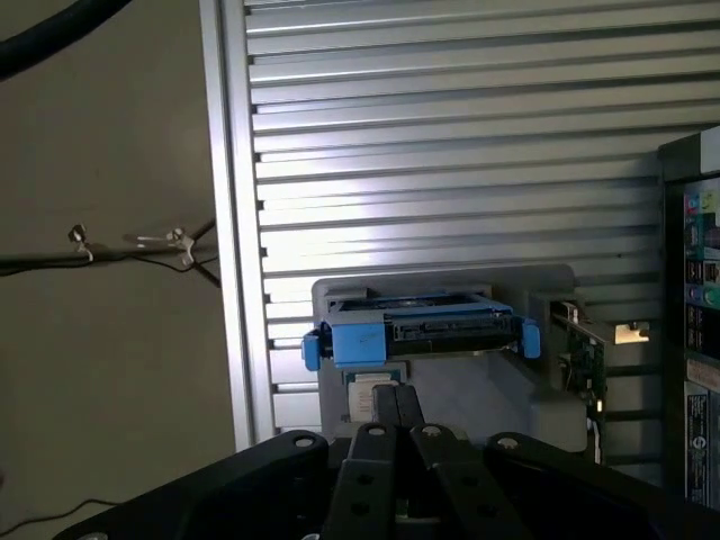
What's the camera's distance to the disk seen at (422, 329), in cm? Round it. 22
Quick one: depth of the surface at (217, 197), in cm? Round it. 38
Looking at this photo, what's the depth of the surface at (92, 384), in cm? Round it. 132
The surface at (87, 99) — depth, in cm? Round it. 127
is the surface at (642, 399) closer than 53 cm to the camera Yes.
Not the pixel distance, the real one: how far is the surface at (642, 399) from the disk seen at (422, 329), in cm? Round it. 27
